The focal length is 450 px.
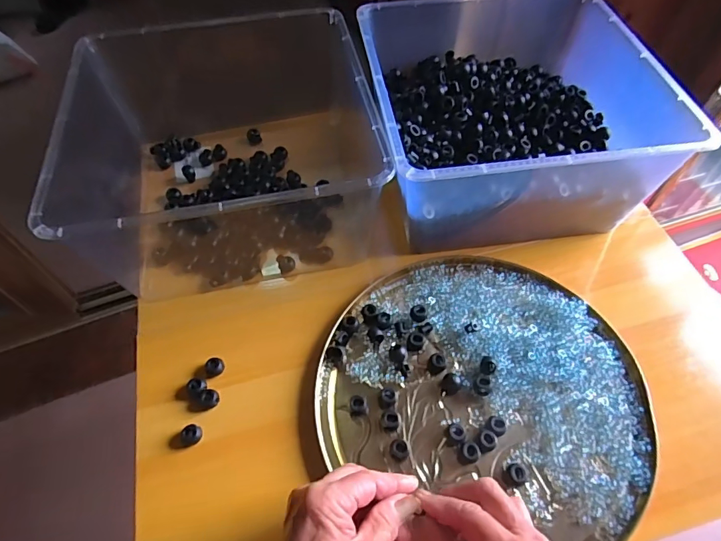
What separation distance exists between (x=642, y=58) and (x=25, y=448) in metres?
1.299

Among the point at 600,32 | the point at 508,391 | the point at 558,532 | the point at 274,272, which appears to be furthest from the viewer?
the point at 600,32

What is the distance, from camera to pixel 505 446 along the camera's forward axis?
1.286ft

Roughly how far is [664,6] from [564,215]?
0.444 meters

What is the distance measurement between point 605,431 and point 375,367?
0.688 ft

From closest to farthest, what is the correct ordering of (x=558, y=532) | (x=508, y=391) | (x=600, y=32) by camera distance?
1. (x=558, y=532)
2. (x=508, y=391)
3. (x=600, y=32)

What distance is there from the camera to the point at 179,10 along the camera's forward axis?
2.116 m

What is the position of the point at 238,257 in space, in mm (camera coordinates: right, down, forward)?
(-134, -14, 500)

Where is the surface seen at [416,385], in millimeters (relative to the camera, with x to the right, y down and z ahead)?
(53, 108, 421)

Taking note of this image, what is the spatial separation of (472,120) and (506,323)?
0.242 m

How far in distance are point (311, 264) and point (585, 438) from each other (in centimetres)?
31.4

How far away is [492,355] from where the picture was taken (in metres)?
0.426

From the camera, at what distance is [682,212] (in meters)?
0.995

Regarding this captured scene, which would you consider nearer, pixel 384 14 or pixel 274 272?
pixel 274 272

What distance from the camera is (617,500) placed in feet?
1.186

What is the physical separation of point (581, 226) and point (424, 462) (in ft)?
1.024

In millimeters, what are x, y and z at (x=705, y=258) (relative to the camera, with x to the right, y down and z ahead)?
(873, -29, 1129)

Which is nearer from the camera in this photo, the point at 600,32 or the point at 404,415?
the point at 404,415

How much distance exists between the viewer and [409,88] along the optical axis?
538 millimetres

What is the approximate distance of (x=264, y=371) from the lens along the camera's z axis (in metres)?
0.453

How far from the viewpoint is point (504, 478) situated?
1.244ft

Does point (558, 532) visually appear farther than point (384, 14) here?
No

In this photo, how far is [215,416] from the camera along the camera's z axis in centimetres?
41.3
